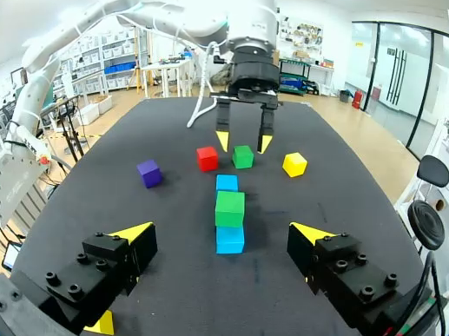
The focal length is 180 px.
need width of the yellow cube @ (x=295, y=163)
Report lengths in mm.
My estimate is 45 millimetres.
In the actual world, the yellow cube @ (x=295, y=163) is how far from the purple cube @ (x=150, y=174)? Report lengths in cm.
Around 24.3 centimetres, point to point.
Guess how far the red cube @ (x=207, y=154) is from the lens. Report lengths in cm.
About 31.4 centimetres.
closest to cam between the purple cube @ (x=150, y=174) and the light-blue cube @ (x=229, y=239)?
Pretty sure it's the light-blue cube.
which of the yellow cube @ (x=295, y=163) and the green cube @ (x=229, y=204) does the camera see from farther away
The yellow cube is the farther one.
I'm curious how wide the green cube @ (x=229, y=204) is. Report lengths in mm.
About 30 millimetres, judging by the image.
